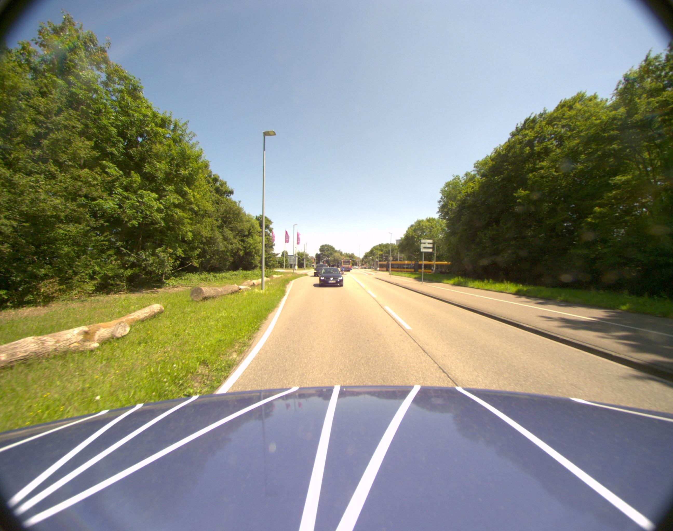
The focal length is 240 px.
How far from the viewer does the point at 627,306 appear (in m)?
8.34

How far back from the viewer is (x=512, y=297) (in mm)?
12865

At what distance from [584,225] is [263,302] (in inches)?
845

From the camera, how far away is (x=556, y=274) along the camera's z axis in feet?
61.7

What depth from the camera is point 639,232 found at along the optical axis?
13235mm

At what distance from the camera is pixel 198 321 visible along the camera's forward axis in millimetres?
6094

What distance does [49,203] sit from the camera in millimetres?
6759

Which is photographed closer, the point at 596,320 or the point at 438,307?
the point at 596,320

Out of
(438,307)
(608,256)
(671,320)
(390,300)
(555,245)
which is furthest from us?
(555,245)

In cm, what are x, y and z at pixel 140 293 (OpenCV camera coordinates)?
(-1023, 132, 1228)

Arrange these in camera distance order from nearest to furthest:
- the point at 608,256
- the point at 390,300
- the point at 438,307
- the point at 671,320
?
the point at 671,320
the point at 438,307
the point at 390,300
the point at 608,256

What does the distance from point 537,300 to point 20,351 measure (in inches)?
659

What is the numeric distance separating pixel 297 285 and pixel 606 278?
21988 mm

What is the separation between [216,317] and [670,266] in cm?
1833

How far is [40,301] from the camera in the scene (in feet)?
24.8

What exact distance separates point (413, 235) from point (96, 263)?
7899 centimetres

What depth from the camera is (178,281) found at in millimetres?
15793

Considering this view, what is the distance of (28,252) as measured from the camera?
6995mm

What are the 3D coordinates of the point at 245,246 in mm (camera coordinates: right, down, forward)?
(-10291, -2459, 26408)

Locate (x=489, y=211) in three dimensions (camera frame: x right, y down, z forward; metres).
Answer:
(16.17, -6.05, 25.21)

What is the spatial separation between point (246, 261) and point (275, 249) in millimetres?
9514

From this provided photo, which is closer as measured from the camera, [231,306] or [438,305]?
[231,306]

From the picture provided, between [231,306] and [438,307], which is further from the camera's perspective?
[438,307]
